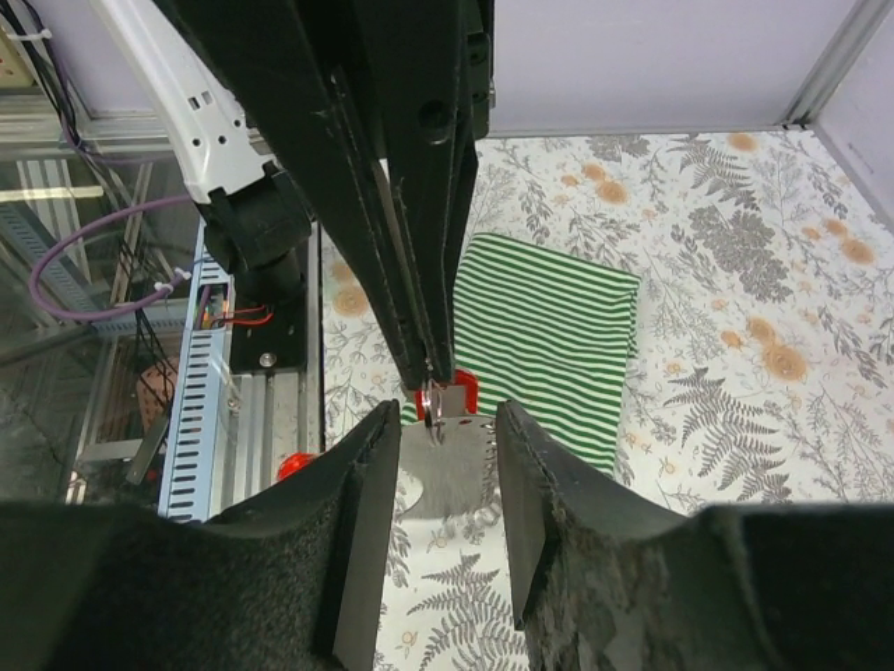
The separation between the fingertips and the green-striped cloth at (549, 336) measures 40.9 cm.
